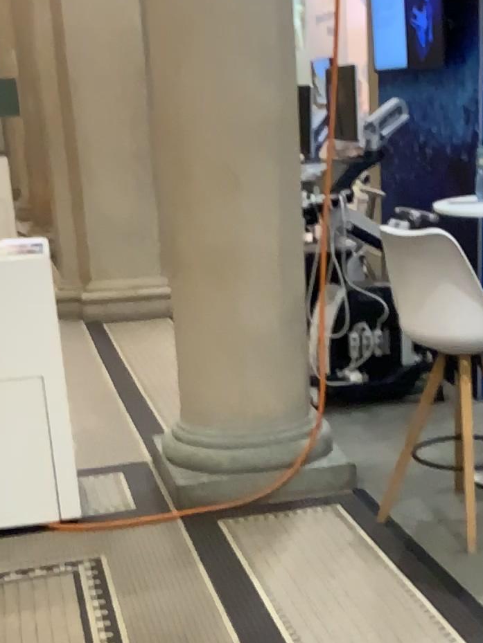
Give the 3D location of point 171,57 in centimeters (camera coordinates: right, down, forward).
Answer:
(-24, -91, 406)

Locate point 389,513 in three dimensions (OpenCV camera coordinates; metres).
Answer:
(0.55, 0.71, 4.07)

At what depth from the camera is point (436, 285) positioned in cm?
360

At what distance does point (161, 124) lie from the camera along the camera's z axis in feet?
13.5

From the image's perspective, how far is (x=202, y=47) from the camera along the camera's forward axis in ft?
13.3

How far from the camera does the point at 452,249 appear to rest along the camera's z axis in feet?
11.9

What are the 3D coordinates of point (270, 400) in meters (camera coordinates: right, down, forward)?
(0.11, 0.30, 4.34)

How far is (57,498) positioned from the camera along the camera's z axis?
4.13m

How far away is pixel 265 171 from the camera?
422 centimetres

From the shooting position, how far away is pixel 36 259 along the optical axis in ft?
13.3

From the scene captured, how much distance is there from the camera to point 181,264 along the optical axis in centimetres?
421

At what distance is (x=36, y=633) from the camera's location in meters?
3.28
